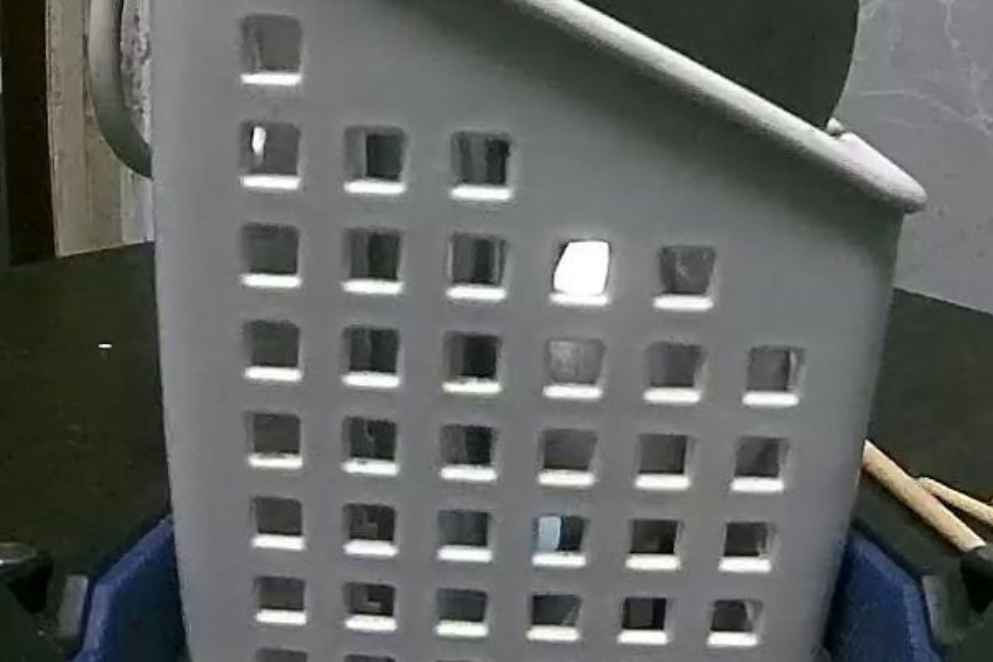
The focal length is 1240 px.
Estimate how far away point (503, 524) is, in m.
0.10
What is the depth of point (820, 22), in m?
0.13
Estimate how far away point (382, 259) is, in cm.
10.1
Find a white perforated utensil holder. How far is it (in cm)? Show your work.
Location: (516, 310)
Edge pixels: (160, 329), (889, 292)
Size in pixels = sqrt((889 - 160)^2 + (329 - 292)^2) = 730 px
Real size ≈ 6.2 cm
Depth = focal length * real size / size in pixels = 1240 * 6.2 / 730 = 10.5 cm
